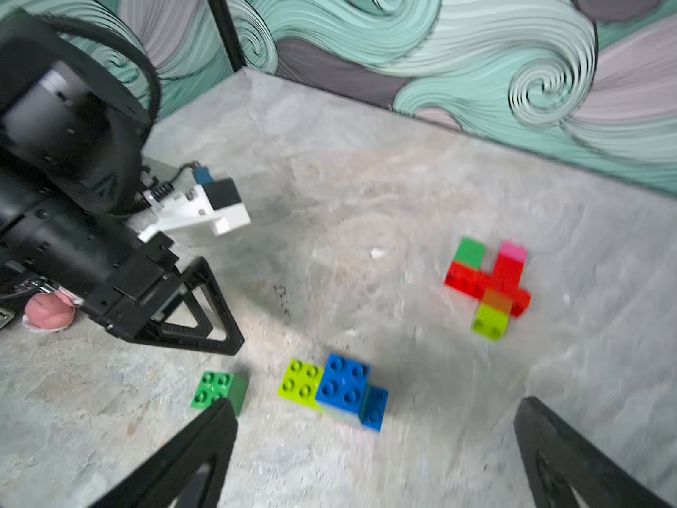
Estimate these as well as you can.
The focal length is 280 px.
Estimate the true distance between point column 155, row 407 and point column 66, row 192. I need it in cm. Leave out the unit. 22.2
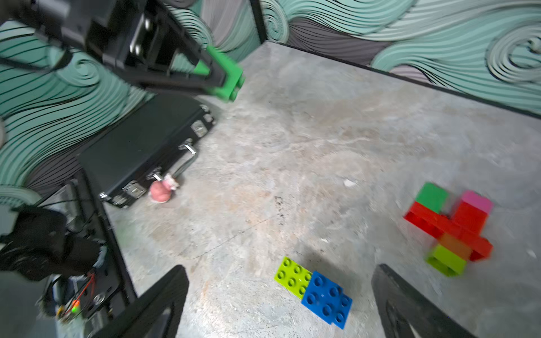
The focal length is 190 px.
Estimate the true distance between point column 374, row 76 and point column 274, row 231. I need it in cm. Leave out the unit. 47.1
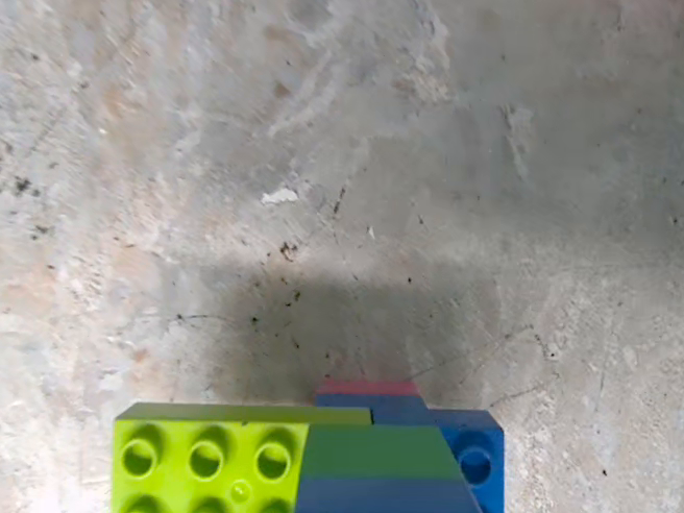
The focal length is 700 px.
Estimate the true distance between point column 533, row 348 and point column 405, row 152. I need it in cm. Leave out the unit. 7.3
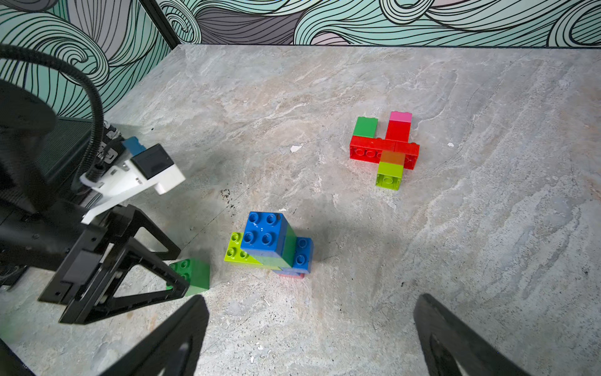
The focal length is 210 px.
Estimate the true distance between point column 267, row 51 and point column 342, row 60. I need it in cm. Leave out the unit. 22.1
